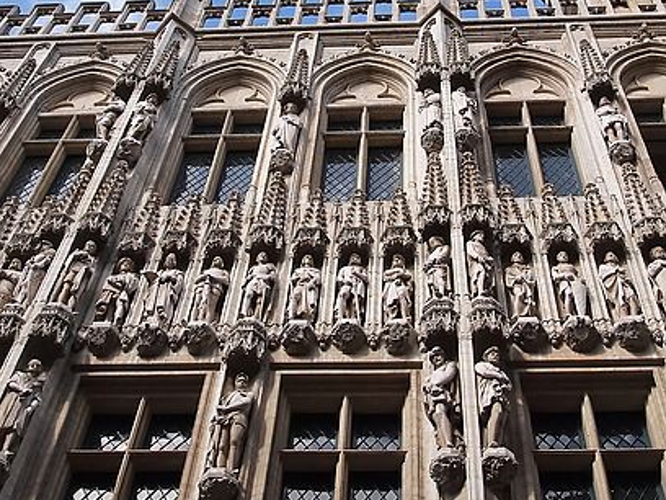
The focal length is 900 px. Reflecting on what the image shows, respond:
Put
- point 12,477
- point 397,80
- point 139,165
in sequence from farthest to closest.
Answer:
point 397,80, point 139,165, point 12,477

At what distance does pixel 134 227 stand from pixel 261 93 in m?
5.15

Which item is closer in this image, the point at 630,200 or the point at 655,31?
the point at 630,200

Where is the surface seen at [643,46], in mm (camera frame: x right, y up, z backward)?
(5783, 3769, -16159)

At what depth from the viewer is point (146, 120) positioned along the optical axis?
14628 millimetres

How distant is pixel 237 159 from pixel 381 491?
7109mm

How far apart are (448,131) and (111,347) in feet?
19.4

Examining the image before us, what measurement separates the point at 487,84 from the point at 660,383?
7.68 metres

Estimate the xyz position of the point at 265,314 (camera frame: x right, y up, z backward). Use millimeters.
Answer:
(-777, -735, -10756)

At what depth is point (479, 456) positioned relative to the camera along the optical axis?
857 centimetres

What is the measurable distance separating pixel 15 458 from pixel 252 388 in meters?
2.35

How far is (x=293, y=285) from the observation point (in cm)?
1106

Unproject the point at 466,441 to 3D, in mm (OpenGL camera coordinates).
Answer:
(1281, -1816, -8768)

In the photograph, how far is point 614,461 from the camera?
9.50 metres

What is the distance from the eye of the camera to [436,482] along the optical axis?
8.56 metres

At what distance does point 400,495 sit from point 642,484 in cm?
253

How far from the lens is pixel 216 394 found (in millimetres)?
9986

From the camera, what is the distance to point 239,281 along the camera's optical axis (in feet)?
37.2

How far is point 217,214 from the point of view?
12.6m

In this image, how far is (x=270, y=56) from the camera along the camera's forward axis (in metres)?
17.3

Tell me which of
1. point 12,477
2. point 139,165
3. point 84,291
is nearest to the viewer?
point 12,477

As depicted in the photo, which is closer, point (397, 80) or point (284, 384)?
point (284, 384)

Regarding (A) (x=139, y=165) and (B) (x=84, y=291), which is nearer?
(B) (x=84, y=291)
